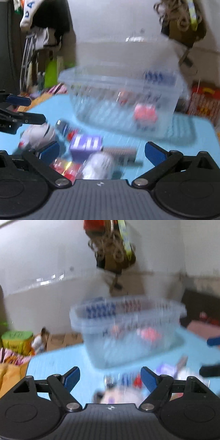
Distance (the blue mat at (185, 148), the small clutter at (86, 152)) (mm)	209
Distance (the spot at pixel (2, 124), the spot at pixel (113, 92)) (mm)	193
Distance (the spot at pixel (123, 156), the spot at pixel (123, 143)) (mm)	76
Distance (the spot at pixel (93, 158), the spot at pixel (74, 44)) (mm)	1223
